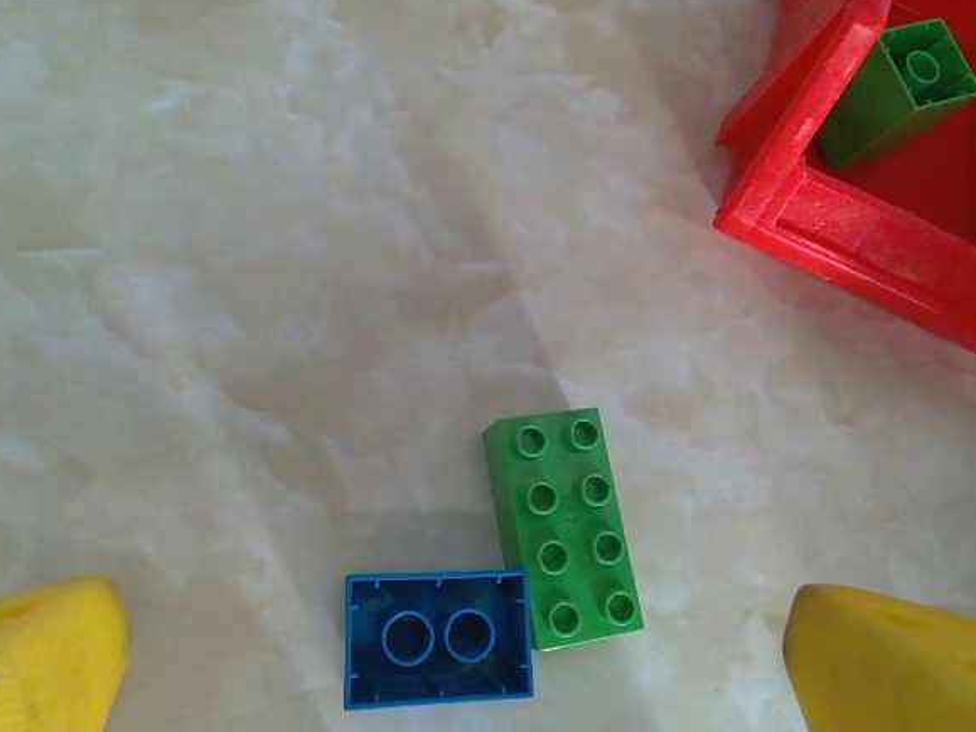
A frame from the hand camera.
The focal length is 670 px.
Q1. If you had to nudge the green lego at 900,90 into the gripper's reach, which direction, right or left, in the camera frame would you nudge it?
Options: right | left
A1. left

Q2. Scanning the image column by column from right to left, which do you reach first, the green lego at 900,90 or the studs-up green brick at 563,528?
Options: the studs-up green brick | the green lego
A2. the green lego

